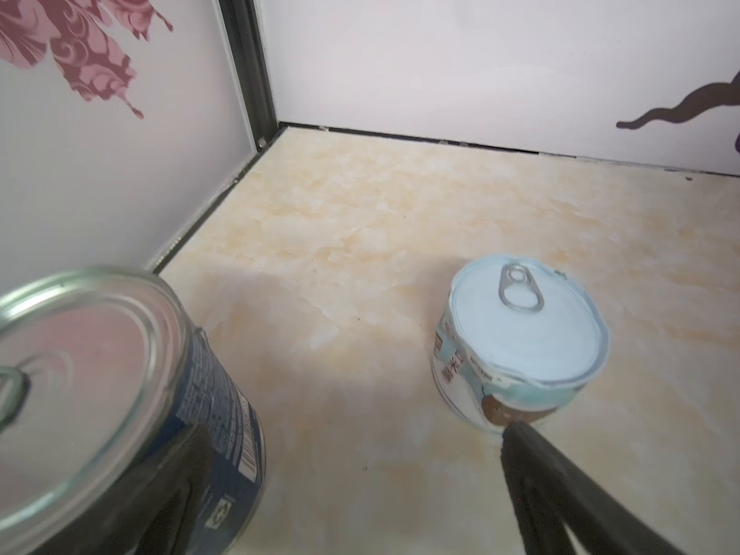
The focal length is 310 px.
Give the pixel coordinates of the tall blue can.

(215, 399)

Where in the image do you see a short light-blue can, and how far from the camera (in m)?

(527, 336), 0.16 meters

